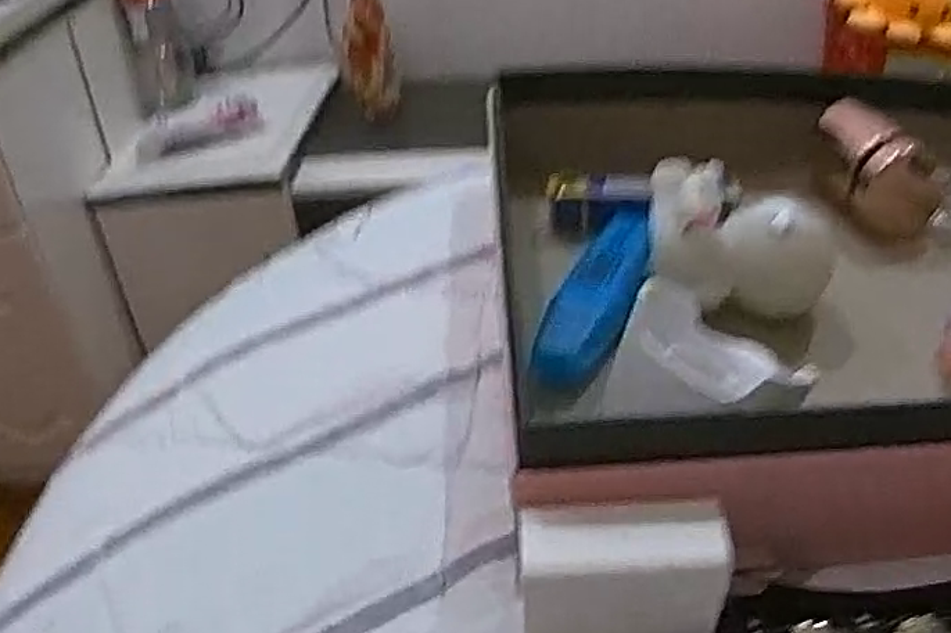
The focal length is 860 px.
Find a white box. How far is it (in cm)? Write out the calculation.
Position in the image: (623, 574)
Edges: (519, 585), (732, 575)
Apparent size = √((732 - 519)² + (585 - 575)²) = 213 px
True size ≈ 5.0 cm
Distance = focal length · true size / apparent size = 860 · 5.0 / 213 = 20.2 cm
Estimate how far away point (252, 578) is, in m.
0.234
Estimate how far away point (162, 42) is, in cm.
115.4
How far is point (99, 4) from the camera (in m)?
1.048
